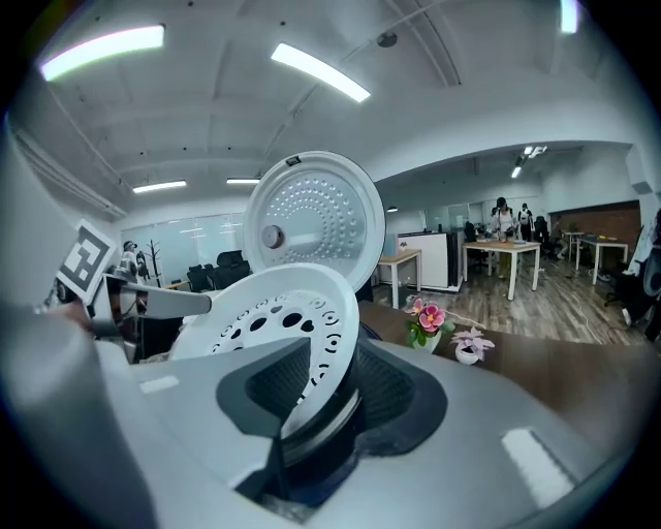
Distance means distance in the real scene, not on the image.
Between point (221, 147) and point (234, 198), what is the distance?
1.845 metres

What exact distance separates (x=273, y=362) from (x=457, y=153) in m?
2.923

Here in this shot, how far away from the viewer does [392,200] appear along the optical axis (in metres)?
5.717

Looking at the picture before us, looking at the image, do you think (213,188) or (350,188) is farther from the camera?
(213,188)

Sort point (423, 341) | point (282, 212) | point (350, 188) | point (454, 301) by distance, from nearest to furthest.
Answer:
1. point (350, 188)
2. point (282, 212)
3. point (423, 341)
4. point (454, 301)

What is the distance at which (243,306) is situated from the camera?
7.15 inches

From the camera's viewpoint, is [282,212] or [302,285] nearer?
[302,285]

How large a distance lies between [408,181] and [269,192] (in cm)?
631.3

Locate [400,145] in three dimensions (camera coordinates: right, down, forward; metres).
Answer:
(1.160, -2.063, 2.245)

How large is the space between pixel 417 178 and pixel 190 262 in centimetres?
794.2

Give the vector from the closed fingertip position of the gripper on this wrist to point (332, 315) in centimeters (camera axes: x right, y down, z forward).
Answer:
(0.5, -0.3, 3.4)

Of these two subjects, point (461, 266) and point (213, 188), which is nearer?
point (461, 266)

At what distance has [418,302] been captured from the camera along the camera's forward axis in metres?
0.362

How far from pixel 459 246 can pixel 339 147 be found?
10.734ft

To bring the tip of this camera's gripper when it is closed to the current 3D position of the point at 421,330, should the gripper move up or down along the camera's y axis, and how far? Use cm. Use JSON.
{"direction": "down", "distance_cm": 10.6}

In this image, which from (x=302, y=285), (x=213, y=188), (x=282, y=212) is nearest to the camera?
(x=302, y=285)

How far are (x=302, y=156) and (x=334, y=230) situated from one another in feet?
0.456

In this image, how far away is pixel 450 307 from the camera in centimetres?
175.7

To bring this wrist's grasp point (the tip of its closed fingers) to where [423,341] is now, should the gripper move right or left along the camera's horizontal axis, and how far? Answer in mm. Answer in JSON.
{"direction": "right", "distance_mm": 216}

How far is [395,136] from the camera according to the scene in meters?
2.255

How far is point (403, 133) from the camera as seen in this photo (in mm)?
2135

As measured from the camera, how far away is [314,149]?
11.688 feet

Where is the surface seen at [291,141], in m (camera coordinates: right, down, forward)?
(-1.017, -2.896, 3.104)

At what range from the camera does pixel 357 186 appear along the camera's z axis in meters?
0.215

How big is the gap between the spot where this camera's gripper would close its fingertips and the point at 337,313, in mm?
34

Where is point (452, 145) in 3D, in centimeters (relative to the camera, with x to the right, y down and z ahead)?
(176.1, -174.0, 164.6)

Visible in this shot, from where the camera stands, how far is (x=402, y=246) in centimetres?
259.9
